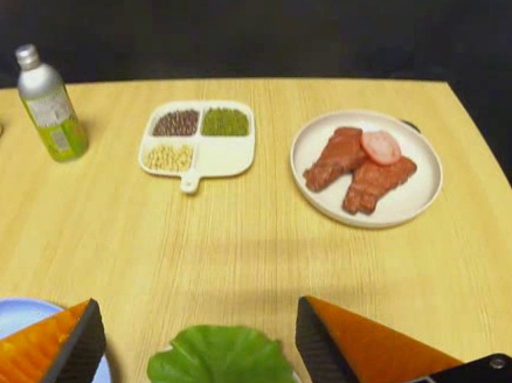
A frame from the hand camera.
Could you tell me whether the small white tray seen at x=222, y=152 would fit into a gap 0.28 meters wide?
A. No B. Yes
B
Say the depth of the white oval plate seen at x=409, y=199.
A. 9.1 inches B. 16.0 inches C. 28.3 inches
B
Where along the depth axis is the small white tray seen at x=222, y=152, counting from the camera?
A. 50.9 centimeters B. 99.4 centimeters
A
